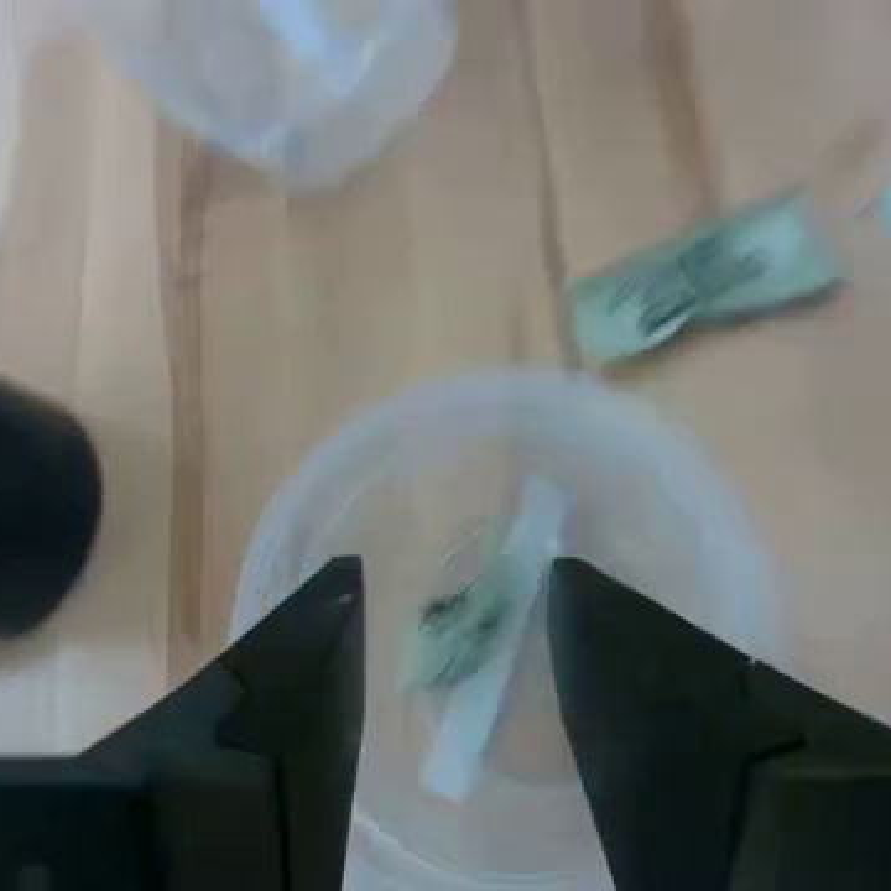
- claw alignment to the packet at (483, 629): right by 1.4cm, down by 5.4cm
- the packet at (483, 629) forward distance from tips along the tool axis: 7.6cm
